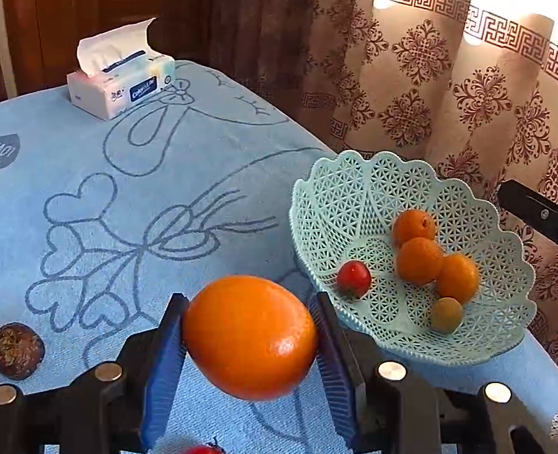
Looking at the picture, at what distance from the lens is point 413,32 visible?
0.62m

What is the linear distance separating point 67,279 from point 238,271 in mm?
134

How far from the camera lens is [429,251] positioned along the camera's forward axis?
0.871 feet

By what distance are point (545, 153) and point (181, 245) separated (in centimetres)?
50.4

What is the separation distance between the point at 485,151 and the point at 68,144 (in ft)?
2.19

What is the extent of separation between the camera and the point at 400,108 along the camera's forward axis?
2.435 ft

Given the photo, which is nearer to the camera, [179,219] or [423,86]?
[179,219]

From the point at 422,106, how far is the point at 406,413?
2.558 ft

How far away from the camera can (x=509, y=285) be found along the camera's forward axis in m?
0.26

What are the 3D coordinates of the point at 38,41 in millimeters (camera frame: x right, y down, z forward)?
(-861, -665, 973)

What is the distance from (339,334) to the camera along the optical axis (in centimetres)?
9.8

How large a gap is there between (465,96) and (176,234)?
0.49 m

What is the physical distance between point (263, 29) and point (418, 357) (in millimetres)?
954

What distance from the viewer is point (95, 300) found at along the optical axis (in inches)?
9.21

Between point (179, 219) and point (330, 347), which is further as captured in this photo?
point (179, 219)

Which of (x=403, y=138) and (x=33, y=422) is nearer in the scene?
(x=33, y=422)

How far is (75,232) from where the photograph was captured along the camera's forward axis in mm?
272

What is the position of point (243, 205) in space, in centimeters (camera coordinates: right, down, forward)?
(-3.2, -1.9, 32.8)

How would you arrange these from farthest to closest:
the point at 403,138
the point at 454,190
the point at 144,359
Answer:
1. the point at 403,138
2. the point at 454,190
3. the point at 144,359

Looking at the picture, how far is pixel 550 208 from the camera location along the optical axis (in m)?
0.16

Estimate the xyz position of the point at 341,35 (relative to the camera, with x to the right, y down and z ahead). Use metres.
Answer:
(0.178, -0.518, 0.887)

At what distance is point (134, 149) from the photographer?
1.183 ft

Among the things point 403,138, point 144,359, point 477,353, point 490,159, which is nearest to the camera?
point 144,359
